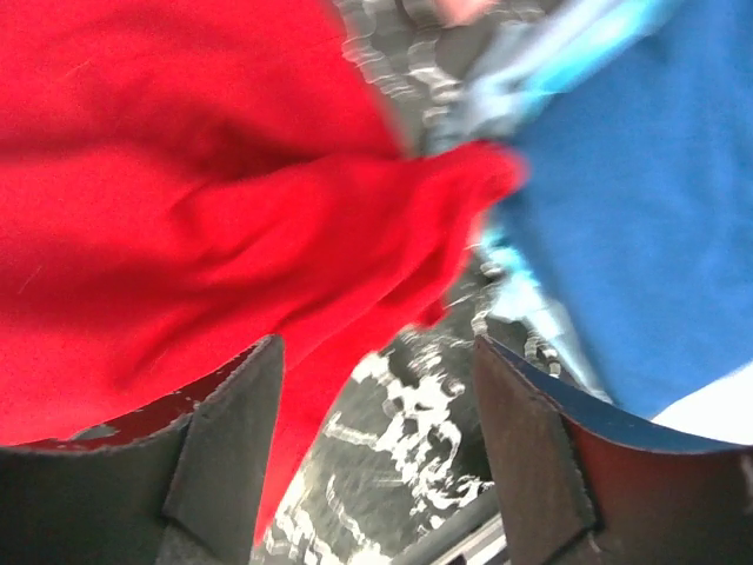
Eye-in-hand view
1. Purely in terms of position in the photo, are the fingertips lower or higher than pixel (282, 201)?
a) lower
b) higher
a) lower
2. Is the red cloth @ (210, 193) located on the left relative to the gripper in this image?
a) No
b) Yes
b) Yes
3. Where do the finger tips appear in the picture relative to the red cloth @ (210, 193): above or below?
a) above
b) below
b) below
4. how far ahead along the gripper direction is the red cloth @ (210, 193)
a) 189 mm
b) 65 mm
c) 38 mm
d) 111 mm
d) 111 mm
